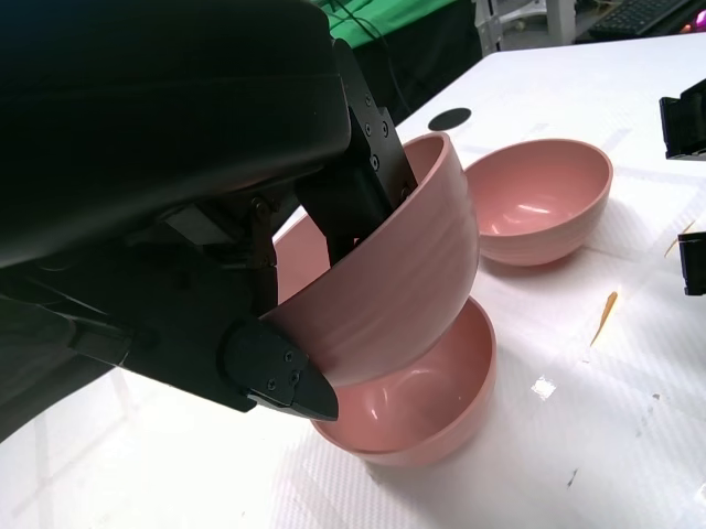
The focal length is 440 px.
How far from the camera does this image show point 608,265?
1.029 feet

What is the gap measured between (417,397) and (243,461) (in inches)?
5.42

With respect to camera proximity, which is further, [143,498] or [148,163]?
[143,498]

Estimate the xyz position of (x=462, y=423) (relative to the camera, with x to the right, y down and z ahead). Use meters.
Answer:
(0.051, 0.078, 0.213)

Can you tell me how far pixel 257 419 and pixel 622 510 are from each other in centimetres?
24.5

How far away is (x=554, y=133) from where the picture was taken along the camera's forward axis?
464 millimetres

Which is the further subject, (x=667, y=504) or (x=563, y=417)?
(x=563, y=417)

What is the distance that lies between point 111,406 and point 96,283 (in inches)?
16.44

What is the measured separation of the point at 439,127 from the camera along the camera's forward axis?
58.7cm

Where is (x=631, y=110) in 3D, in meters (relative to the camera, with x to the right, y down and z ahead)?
(0.277, -0.157, 0.440)

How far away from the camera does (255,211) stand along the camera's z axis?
0.132 m

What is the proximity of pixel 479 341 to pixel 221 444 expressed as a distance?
0.215 m

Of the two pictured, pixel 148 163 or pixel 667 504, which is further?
pixel 667 504

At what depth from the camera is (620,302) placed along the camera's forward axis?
28.8 cm

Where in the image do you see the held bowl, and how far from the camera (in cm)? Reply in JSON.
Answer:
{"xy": [398, 277], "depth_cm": 12.2}

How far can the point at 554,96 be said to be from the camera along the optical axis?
524mm

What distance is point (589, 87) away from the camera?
50.6cm

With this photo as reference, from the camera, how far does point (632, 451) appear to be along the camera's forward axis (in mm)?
223
